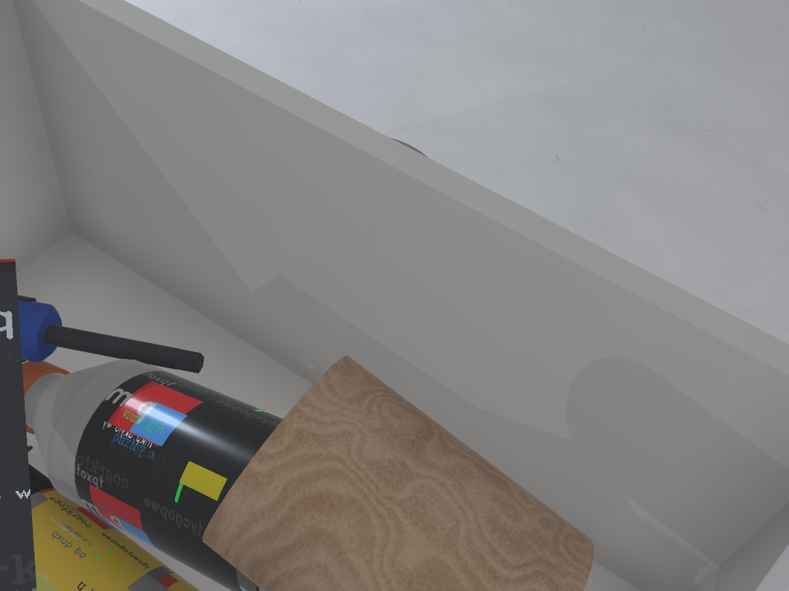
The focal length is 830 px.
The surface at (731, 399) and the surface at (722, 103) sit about 17.1 inches from each other.
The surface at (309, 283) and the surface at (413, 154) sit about 3.8 inches from each other.
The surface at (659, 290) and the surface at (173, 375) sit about 7.3 inches from each other.
